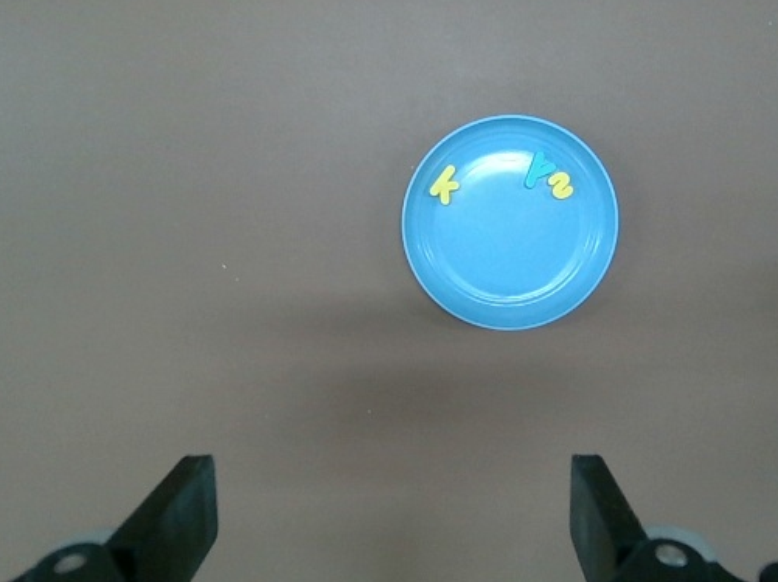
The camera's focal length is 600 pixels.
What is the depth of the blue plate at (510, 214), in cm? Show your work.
True size: about 19.6 cm
Opposite edges: (434, 298), (586, 146)
Size in pixels = sqrt((586 - 434)^2 + (298 - 146)^2) = 215 px
Distance = focal length * true size / size in pixels = 600 * 19.6 / 215 = 54.7 cm
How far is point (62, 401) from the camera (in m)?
0.597
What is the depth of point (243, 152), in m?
0.567
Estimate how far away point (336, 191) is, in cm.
57.0
